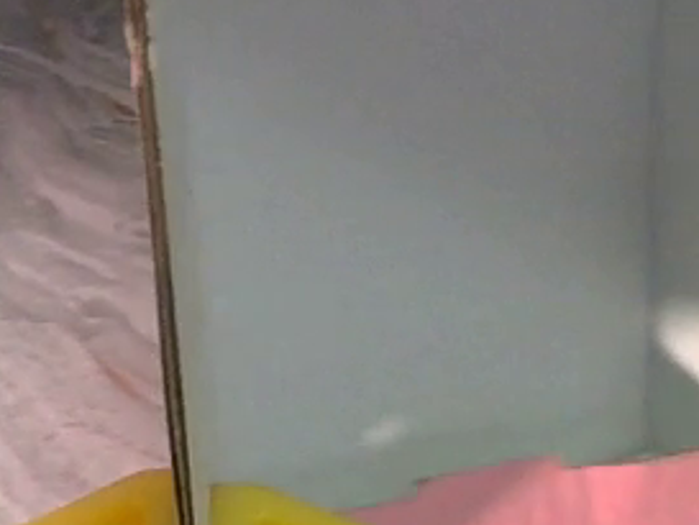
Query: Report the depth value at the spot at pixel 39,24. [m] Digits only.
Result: 0.297
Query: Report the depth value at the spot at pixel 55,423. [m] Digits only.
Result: 0.279
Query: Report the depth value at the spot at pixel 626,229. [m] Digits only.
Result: 0.281
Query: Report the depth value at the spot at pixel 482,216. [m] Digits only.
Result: 0.268
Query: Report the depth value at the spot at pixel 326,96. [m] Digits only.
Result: 0.247
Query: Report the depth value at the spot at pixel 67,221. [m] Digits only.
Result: 0.289
